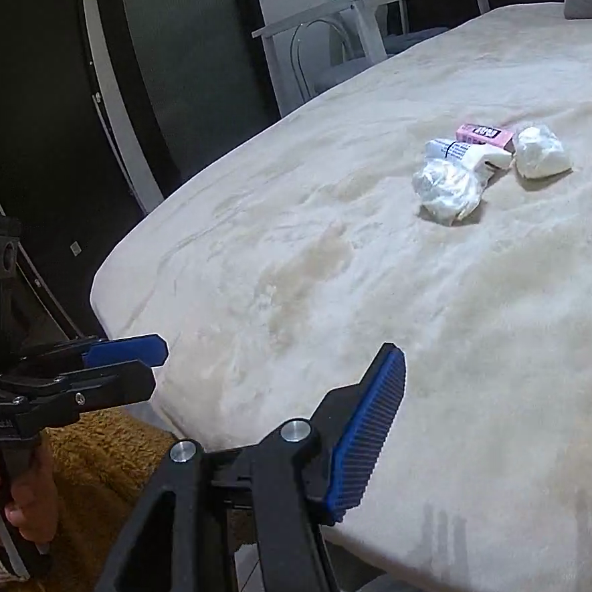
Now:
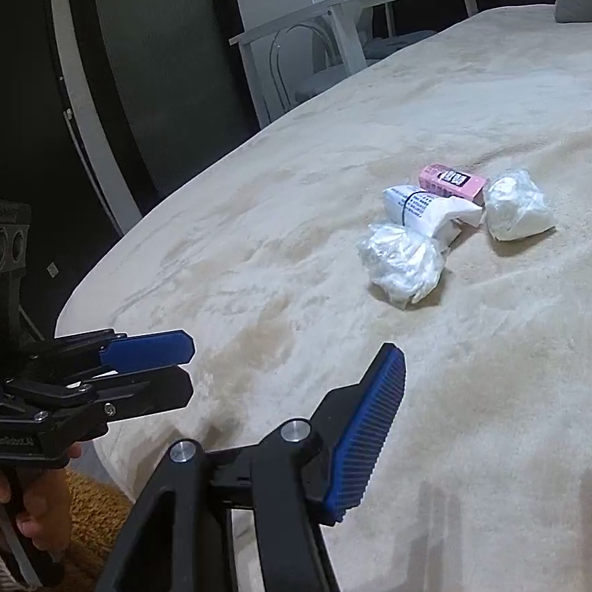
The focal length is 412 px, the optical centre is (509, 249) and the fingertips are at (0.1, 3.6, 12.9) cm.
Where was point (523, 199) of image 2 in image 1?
[546, 143]
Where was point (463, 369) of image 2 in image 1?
[505, 257]
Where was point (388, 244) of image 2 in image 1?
[439, 173]
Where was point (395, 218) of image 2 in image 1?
[441, 157]
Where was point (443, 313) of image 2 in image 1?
[483, 227]
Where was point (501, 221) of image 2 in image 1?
[528, 160]
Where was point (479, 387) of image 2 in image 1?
[518, 267]
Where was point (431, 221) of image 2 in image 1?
[470, 161]
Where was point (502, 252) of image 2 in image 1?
[528, 188]
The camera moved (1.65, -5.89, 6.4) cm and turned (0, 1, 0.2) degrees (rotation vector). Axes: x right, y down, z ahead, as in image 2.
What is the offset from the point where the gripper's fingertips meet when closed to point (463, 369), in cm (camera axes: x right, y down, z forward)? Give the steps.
Same point in image 1: (505, 257)
Lens distortion: small
With the camera's turn undone = (505, 257) rotated by (0, -1, -0.2) degrees = (498, 257)
Parallax in y = 257 - 369 = -112 px
Pixels from centre = 257 - 249 = 8 px
Depth = (focal length · move down - pixels from centre · move ahead) / parallax = (412 · (-5.89) - 8 · 6.4) / (-112) = (-2426.68 - 51.2) / (-112) = -2477.88 / (-112) = 22.1 cm
Right of the camera ≈ -2.5 cm
Down from the camera ≈ 6.7 cm
From the fingertips = (right, down, depth) - fingertips = (-2.5, 6.7, 22.1) - (0.1, 3.6, 12.9) = (-2.6, 3.1, 9.2) cm
Is that point where the fingertips would close? no
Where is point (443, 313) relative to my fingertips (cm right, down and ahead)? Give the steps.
Same point in image 1: (483, 227)
Lens distortion: small
With the camera's turn undone = (483, 227) rotated by (0, -1, -0.2) degrees = (476, 227)
Parallax in y = 227 - 313 = -86 px
Pixels from centre = 227 - 249 = -22 px
Depth = (focal length · move down - pixels from centre · move ahead) / parallax = (412 · (-5.89) - (-22) · 6.4) / (-86) = (-2426.68 - (-140.8)) / (-86) = -2285.88 / (-86) = 26.6 cm
Right of the camera = (x - centre x) · depth / focal length = (443 - 509) · 26.6 / 412 = -4.3 cm
Down from the camera = (y - centre y) · depth / focal length = (313 - 249) · 26.6 / 412 = 4.1 cm
From the fingertips = (right, down, depth) - fingertips = (-4.3, 4.1, 26.6) - (0.1, 3.6, 12.9) = (-4.4, 0.5, 13.7) cm
Is that point where the fingertips would close? no
